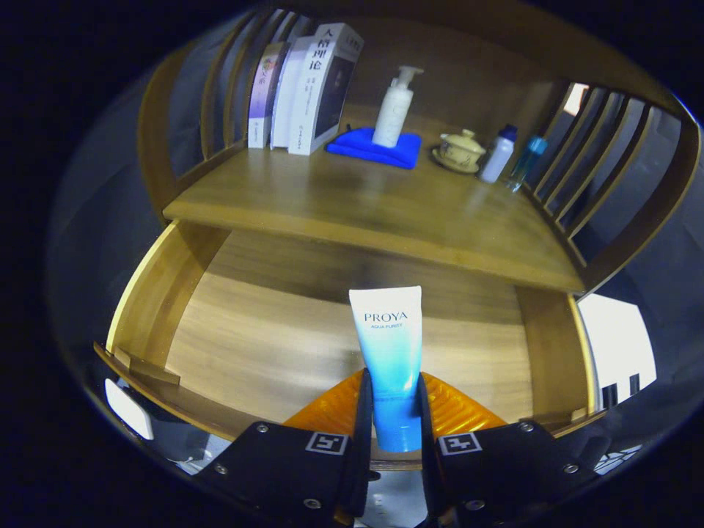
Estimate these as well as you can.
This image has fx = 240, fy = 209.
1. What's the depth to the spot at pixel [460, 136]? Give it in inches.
Approximately 12.5 inches.
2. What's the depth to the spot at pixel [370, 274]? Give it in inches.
Approximately 12.6 inches.
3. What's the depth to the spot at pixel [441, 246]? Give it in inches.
Approximately 8.6 inches.
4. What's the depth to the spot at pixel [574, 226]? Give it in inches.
Approximately 9.0 inches.
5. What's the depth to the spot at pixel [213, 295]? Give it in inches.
Approximately 10.6 inches.
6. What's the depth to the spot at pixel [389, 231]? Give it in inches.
Approximately 8.9 inches.
